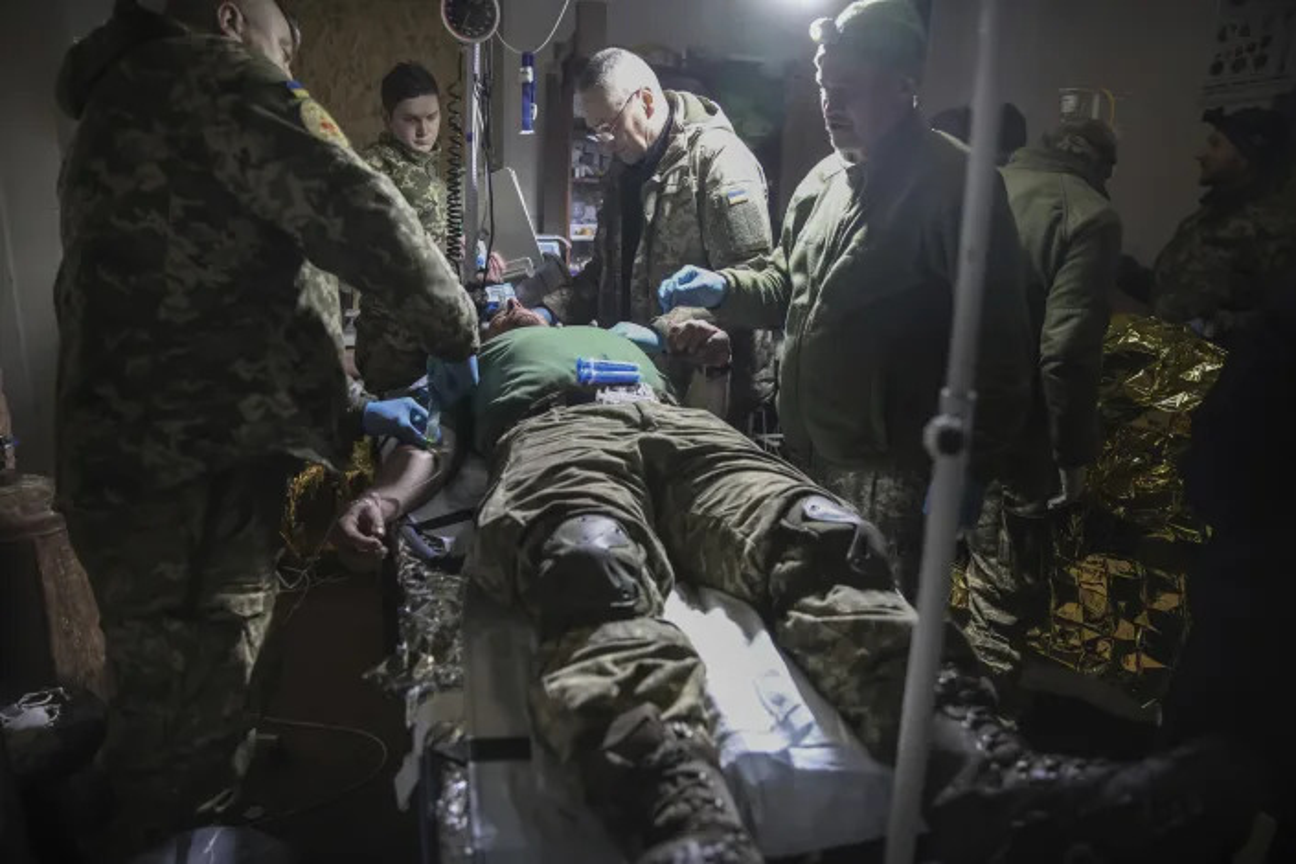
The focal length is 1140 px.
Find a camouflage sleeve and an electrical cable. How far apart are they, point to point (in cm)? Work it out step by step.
Camouflage sleeve: at (333, 206), depth ≈ 186.6 cm
Electrical cable: at (454, 171), depth ≈ 337.9 cm
Gap in the image plane ≈ 40.6 cm
Depth gap = 337.9 - 186.6 = 151.3 cm
Distance = sqrt(gap in the image plane^2 + depth gap^2) = sqrt(40.6^2 + 151.3^2) = 156.7 cm
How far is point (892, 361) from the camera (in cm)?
233.6
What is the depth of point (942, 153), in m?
2.253
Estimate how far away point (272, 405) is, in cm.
200.7
